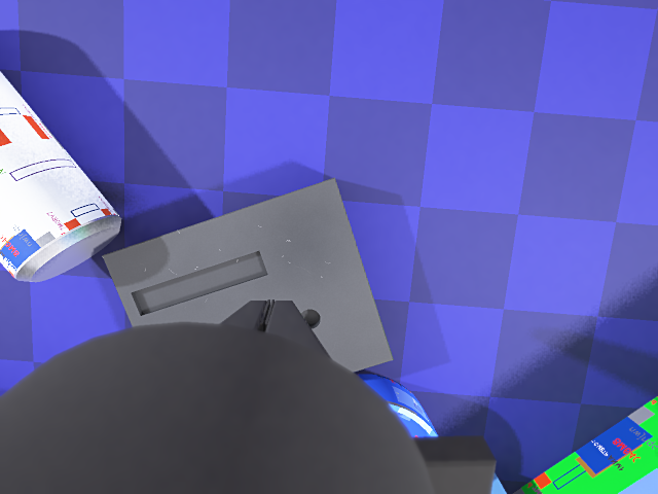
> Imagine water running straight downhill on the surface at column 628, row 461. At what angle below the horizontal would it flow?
around 90 deg
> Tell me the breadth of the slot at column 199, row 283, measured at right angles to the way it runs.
around 1.3 cm
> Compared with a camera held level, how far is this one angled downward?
around 81 deg
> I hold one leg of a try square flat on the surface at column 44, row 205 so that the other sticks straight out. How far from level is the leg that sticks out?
around 52 deg
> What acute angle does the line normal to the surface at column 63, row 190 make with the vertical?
around 60 deg
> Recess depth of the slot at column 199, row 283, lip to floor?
around 0.3 cm
